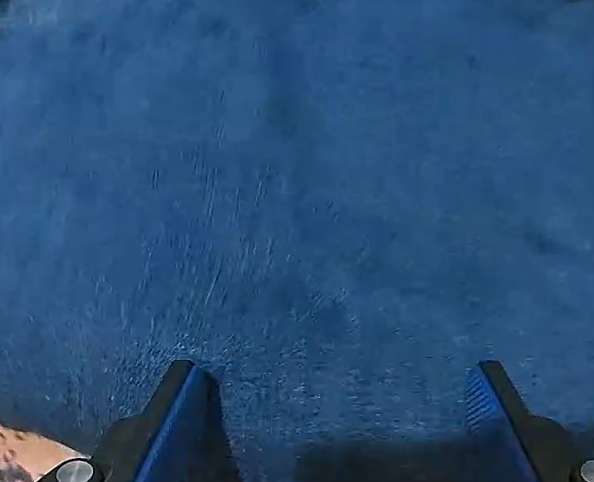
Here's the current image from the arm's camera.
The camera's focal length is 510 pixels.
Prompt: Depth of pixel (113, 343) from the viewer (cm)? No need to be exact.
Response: about 13 centimeters

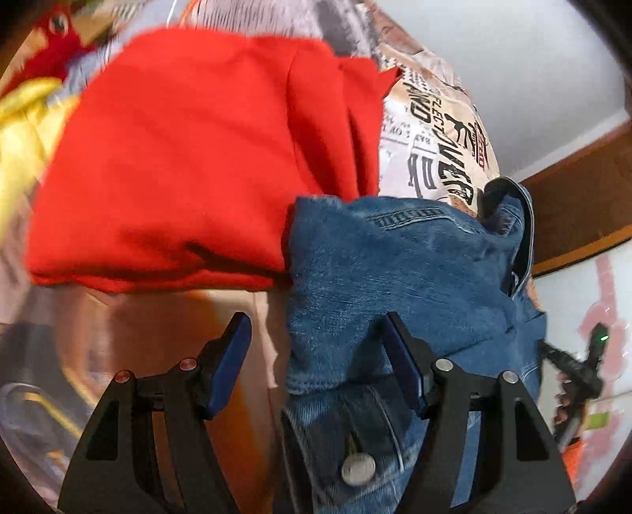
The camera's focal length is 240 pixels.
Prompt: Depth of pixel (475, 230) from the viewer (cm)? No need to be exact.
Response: about 16 centimeters

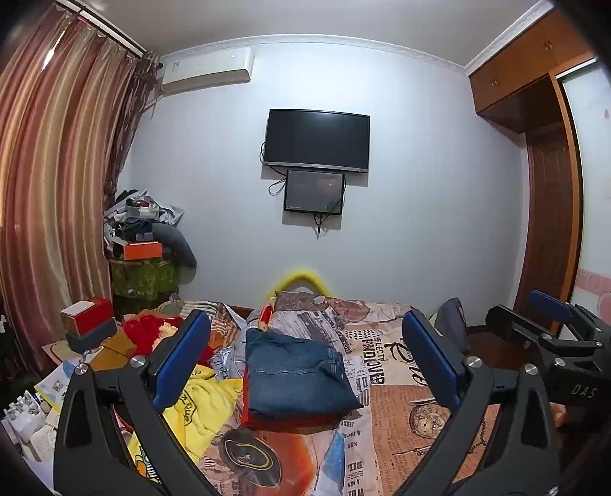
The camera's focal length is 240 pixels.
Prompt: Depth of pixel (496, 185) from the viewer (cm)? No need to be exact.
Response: about 152 centimeters

